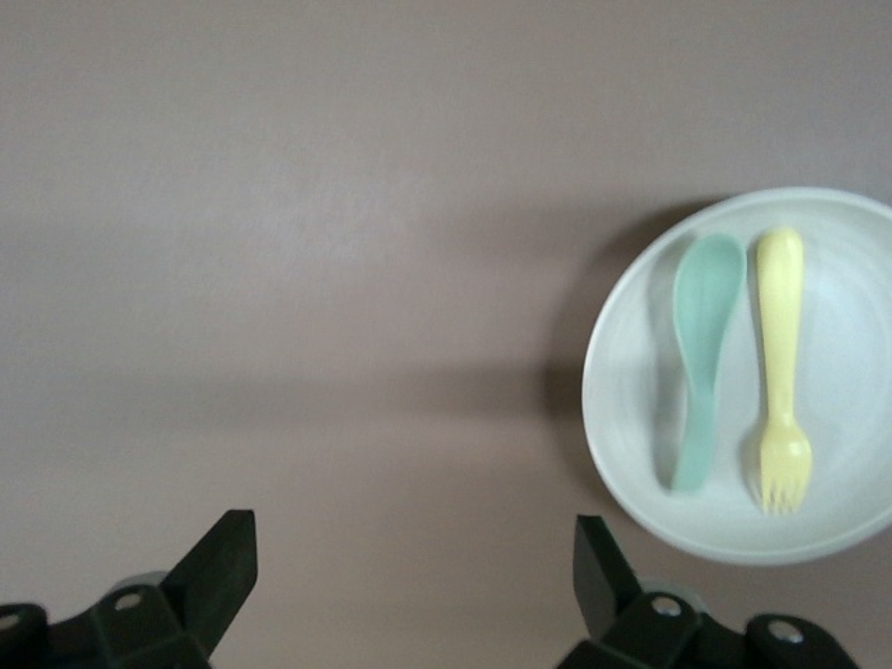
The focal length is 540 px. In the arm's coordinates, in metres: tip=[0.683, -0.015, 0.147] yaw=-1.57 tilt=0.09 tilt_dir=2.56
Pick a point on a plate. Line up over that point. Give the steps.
Plate: pixel (633, 377)
Where the gripper would land: (444, 405)
Error right in the picture ~ 0.107 m
Error up in the picture ~ 0.016 m
Picture right, in the arm's axes = (cos(yaw), sin(yaw)) = (cos(-1.57), sin(-1.57)) = (0.001, -1.000)
Picture up, in the arm's axes = (-sin(yaw), cos(yaw)) = (1.000, 0.001)
Move = error right * picture right + error up * picture up = 0.107 * (0.001, -1.000) + 0.016 * (1.000, 0.001) = (0.016, -0.107) m
New position = tip + move = (0.683, -0.015) + (0.016, -0.107) = (0.699, -0.122) m
Distance to move = sqrt(0.016**2 + (-0.107)**2) = 0.108 m
Lined up to begin with (within 0.02 m)? 0.108 >= 0.02, so no
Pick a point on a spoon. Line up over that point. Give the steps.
Spoon: pixel (711, 275)
Where the gripper would land: (444, 405)
Error right in the picture ~ 0.141 m
Error up in the picture ~ 0.073 m
Picture right, in the arm's axes = (cos(yaw), sin(yaw)) = (cos(-1.57), sin(-1.57)) = (0.001, -1.000)
Picture up, in the arm's axes = (-sin(yaw), cos(yaw)) = (1.000, 0.001)
Move = error right * picture right + error up * picture up = 0.141 * (0.001, -1.000) + 0.073 * (1.000, 0.001) = (0.073, -0.141) m
New position = tip + move = (0.683, -0.015) + (0.073, -0.141) = (0.756, -0.156) m
Distance to move = sqrt(0.073**2 + (-0.141)**2) = 0.159 m
Lined up to begin with (within 0.02 m)? 0.159 >= 0.02, so no
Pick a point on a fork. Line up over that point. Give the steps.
Fork: pixel (785, 449)
Where the gripper would land: (444, 405)
Error right in the picture ~ 0.190 m
Error up in the picture ~ -0.025 m
Picture right, in the arm's axes = (cos(yaw), sin(yaw)) = (cos(-1.57), sin(-1.57)) = (0.001, -1.000)
Picture up, in the arm's axes = (-sin(yaw), cos(yaw)) = (1.000, 0.001)
Move = error right * picture right + error up * picture up = 0.190 * (0.001, -1.000) + (-0.025) * (1.000, 0.001) = (-0.025, -0.190) m
New position = tip + move = (0.683, -0.015) + (-0.025, -0.190) = (0.658, -0.205) m
Distance to move = sqrt((-0.025)**2 + (-0.190)**2) = 0.192 m
Lined up to begin with (within 0.02 m)? 0.192 >= 0.02, so no
